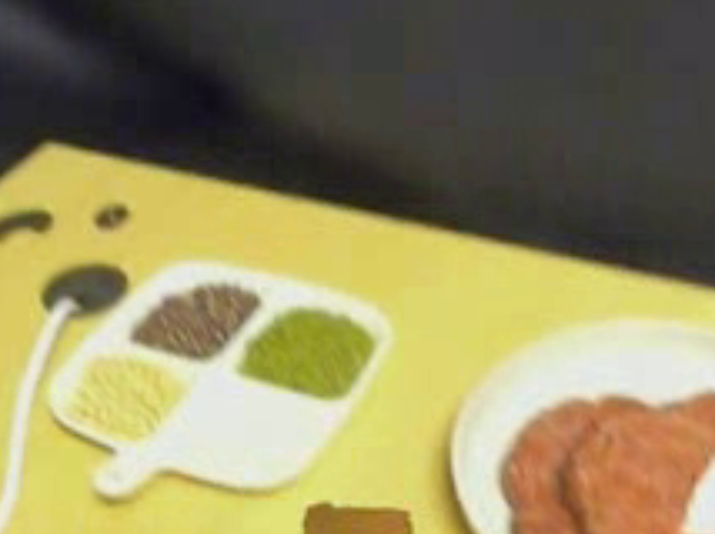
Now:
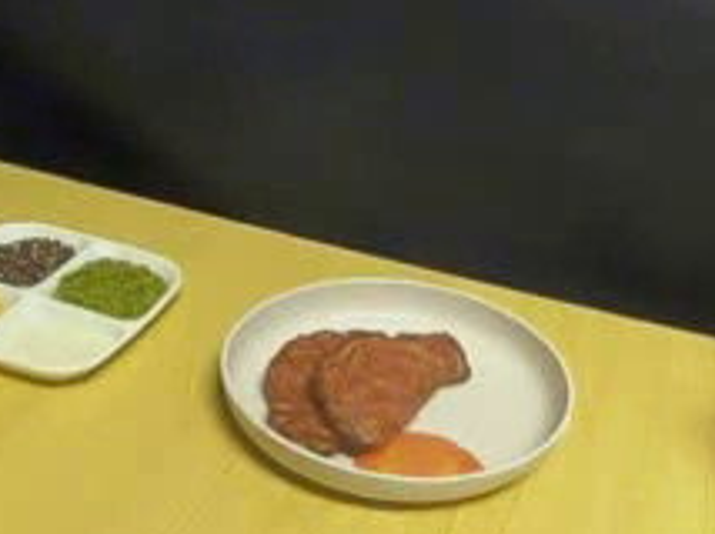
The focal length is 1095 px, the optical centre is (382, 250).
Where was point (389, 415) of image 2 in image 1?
[657, 521]
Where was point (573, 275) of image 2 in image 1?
out of view
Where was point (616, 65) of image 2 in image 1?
out of view
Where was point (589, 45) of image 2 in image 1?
out of view
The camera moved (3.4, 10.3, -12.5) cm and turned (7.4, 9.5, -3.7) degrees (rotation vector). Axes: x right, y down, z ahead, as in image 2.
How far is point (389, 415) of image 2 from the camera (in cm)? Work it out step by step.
Match in image 1: (657, 521)
Lens distortion: too large to triangulate
Depth by eye ≈ 58.0 cm
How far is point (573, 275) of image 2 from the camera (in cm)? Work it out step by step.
Match in image 1: out of view, so can't triangulate
Depth by eye ≈ 79.9 cm
